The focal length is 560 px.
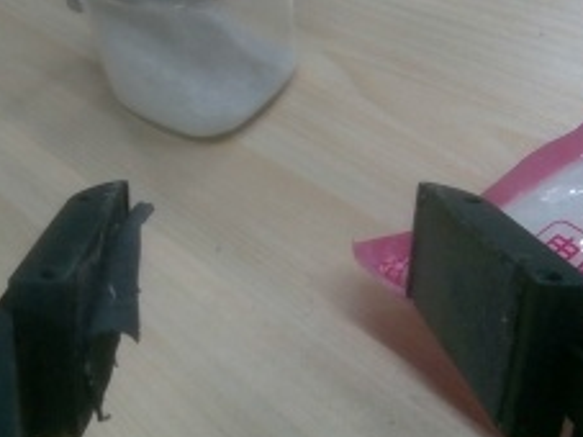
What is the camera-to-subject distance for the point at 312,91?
0.25 metres

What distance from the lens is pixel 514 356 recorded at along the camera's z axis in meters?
0.08

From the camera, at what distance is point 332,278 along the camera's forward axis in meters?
0.19

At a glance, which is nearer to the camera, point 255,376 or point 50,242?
point 50,242

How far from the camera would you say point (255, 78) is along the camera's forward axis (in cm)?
22.8

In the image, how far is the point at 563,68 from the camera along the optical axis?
0.839ft

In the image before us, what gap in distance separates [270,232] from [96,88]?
0.12 meters

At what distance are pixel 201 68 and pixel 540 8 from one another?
177mm

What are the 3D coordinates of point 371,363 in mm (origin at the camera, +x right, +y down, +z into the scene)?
(23, 44, 177)

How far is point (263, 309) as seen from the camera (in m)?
0.19

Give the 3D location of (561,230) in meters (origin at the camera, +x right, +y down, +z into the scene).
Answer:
(0.068, 0.003, 0.154)

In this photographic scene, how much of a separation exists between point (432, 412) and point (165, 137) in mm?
147

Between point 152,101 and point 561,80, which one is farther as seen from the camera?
point 561,80

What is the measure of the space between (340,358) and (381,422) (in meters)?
0.02

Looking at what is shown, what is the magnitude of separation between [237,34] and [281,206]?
0.07m

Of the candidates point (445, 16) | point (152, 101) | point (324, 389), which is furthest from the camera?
point (445, 16)

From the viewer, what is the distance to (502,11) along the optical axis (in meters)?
0.28

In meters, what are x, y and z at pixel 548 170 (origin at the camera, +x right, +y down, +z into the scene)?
(0.074, -0.014, 0.173)

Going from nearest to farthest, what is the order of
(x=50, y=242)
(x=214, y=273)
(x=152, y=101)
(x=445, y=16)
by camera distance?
(x=50, y=242) → (x=214, y=273) → (x=152, y=101) → (x=445, y=16)

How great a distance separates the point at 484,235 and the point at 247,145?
15.6cm

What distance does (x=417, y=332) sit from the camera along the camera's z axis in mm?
183

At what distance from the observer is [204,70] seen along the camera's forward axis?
210 millimetres

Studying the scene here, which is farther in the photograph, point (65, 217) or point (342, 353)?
point (342, 353)
